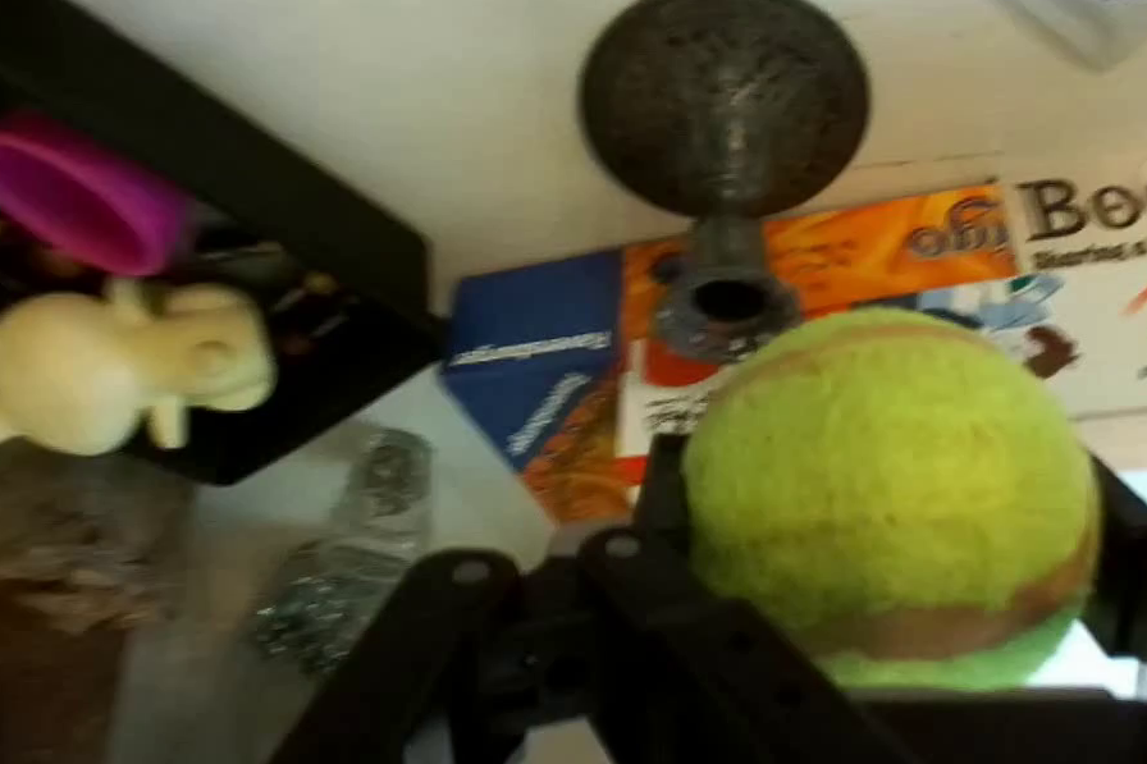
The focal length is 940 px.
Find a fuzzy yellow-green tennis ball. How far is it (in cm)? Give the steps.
Position in the image: (892, 483)
Endpoints: (686, 496), (1099, 500)
Size in the image = √((1099 − 686)² + (500 − 496)²) = 413 px
True size ≈ 5.9 cm
Distance from the camera = focal length × true size / size in the image = 940 × 5.9 / 413 = 13.4 cm
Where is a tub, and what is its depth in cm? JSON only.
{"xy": [240, 170], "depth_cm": 29.0}
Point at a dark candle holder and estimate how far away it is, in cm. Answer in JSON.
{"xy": [730, 123], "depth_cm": 28.2}
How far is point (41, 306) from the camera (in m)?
0.340
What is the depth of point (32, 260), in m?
0.350
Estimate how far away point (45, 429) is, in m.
0.346
